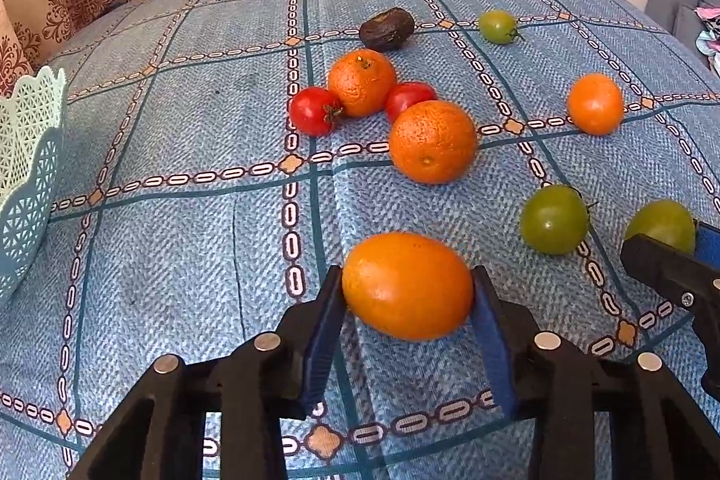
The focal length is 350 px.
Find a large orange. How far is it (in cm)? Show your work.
Pixel: (406, 283)
Endpoints: (342, 286), (471, 286)
Apparent span = 471 − 342 = 129 px
Actual span ≈ 4.0 cm
Depth = focal length × actual span ÷ apparent span = 350 × 4.0 ÷ 129 = 10.9 cm
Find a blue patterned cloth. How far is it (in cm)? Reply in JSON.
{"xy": [197, 217], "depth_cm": 14.6}
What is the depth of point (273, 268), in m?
0.134
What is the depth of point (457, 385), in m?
0.110
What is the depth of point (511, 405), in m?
0.064
